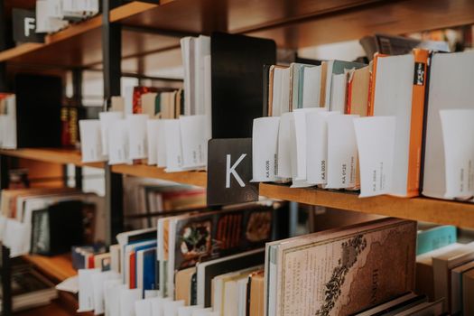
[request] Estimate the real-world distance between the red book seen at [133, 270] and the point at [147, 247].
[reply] 0.07 m
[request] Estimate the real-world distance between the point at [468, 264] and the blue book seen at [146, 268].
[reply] 0.86 m
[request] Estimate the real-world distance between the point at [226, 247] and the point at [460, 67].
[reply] 0.92 m
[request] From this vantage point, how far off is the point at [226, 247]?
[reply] 2.01 m
